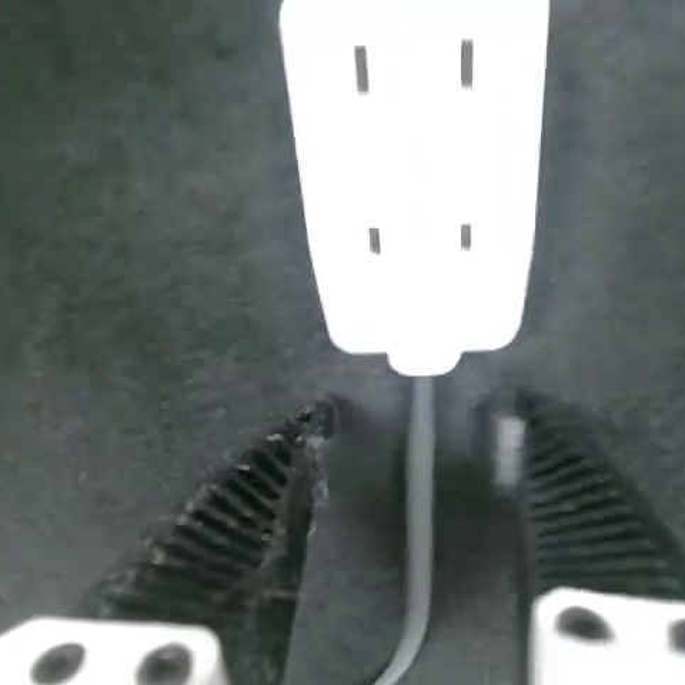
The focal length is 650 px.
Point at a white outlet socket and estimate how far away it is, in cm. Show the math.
Location: (413, 171)
Endpoints: (301, 188), (537, 188)
Size in pixels = 537 - 301 = 236 px
Physical size ≈ 3.5 cm
Distance = focal length · physical size / size in pixels = 650 · 3.5 / 236 = 9.6 cm
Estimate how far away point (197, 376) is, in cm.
11.9
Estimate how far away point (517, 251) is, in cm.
10.1
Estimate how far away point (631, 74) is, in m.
0.092
